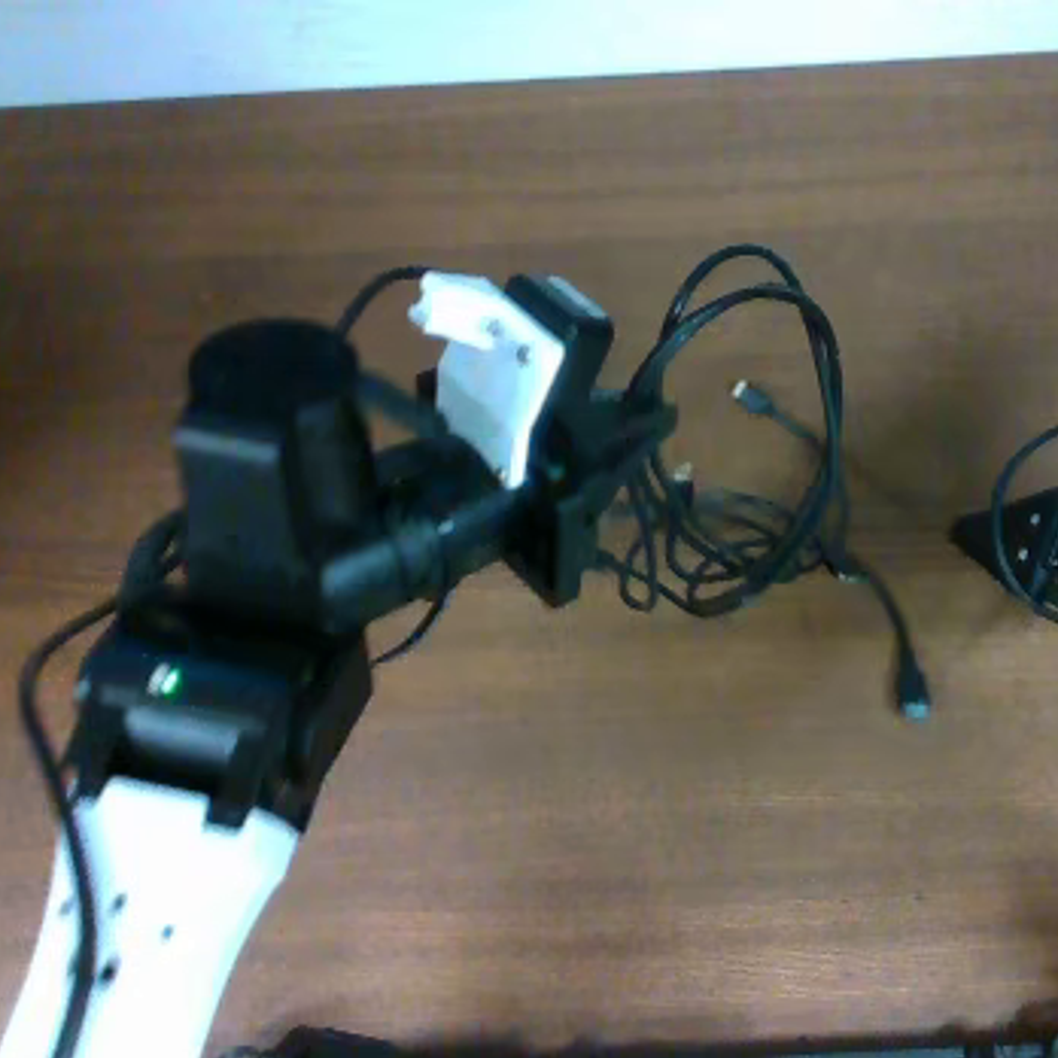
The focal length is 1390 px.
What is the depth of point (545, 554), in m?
0.566
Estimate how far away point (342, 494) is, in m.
0.492
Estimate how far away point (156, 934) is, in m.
0.431
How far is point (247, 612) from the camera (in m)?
0.499
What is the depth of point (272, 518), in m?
0.466
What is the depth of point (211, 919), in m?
0.440
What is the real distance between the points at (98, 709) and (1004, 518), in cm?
49.9
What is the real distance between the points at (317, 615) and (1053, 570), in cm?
41.4
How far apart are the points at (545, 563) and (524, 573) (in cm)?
2.3
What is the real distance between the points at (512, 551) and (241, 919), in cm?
18.3
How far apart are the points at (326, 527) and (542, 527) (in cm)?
9.3
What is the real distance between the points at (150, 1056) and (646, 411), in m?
0.319
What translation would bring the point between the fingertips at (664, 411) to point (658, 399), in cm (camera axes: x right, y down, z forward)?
-0.2, -0.5, -0.7
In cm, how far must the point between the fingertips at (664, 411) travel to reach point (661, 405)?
1.4
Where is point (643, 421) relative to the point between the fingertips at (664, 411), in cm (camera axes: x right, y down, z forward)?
-0.8, 0.6, -2.2
